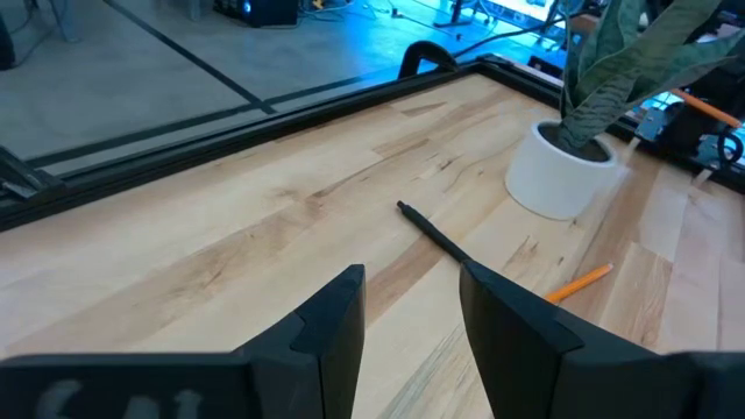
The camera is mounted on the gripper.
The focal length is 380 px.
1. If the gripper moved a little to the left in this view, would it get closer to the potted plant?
no
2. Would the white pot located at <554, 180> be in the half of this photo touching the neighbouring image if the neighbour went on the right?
yes
